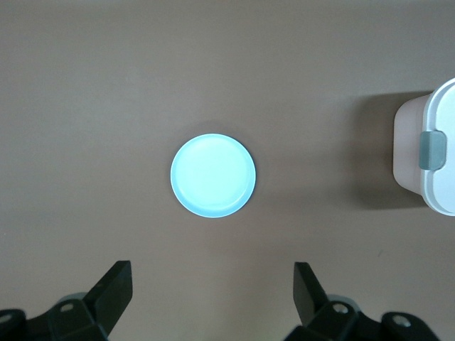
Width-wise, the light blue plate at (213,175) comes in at 7.4 inches.
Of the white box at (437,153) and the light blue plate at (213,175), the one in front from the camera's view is the white box.
